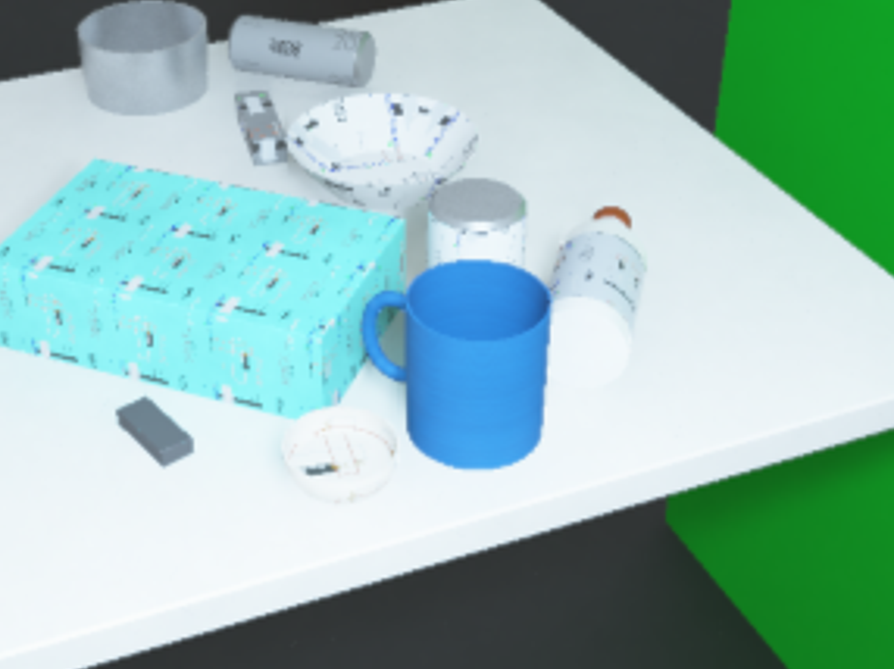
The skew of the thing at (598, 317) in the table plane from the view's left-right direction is 77°.
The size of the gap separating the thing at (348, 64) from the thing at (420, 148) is 3 in.
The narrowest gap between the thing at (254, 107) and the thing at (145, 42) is 2 in.
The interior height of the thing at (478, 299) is 4 in.
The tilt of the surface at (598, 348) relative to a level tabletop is 90°.
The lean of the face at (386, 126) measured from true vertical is 39°.
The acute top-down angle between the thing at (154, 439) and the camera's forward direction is 42°.
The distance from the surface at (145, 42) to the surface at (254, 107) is 7 in.
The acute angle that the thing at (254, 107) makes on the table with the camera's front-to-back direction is 17°.
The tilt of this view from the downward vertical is 54°.
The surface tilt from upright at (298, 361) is 0°.
